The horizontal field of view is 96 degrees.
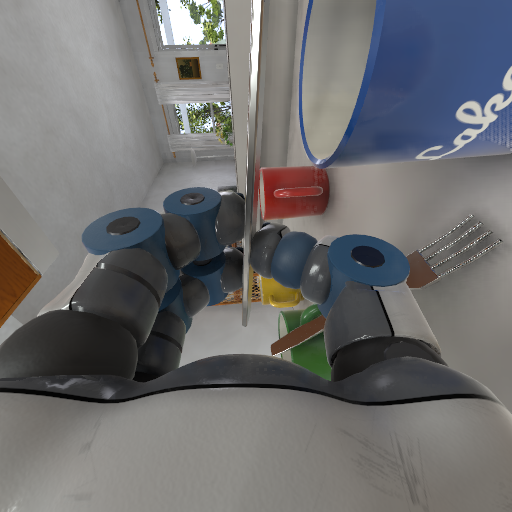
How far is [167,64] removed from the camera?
12.701 ft

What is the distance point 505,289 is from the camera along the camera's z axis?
12.0cm

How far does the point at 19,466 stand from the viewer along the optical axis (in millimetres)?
30

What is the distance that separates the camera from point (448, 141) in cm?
8.8

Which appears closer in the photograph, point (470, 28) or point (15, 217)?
point (470, 28)

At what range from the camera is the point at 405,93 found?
0.07 m

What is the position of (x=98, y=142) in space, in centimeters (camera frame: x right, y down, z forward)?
(-175.7, -126.6, 257.7)

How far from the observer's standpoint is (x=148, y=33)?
11.840 feet

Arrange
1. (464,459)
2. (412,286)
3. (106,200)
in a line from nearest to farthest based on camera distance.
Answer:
1. (464,459)
2. (412,286)
3. (106,200)

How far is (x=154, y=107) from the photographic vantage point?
13.926ft

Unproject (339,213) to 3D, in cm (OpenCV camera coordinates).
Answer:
(11.2, -5.7, 31.0)

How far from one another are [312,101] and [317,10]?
3.5cm

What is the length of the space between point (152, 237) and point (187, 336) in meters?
2.02

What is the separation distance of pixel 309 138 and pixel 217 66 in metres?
5.01

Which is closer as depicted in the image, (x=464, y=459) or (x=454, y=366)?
(x=464, y=459)

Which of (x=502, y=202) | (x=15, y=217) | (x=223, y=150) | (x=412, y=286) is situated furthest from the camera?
(x=223, y=150)

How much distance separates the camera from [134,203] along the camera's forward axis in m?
3.36

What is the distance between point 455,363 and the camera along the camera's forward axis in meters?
0.15

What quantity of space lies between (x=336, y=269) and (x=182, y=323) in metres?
0.06

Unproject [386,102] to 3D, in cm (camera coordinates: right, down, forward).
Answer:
(4.0, -4.7, 7.1)

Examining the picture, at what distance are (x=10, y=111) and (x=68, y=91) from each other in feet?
2.66

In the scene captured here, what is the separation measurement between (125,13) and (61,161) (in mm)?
3162
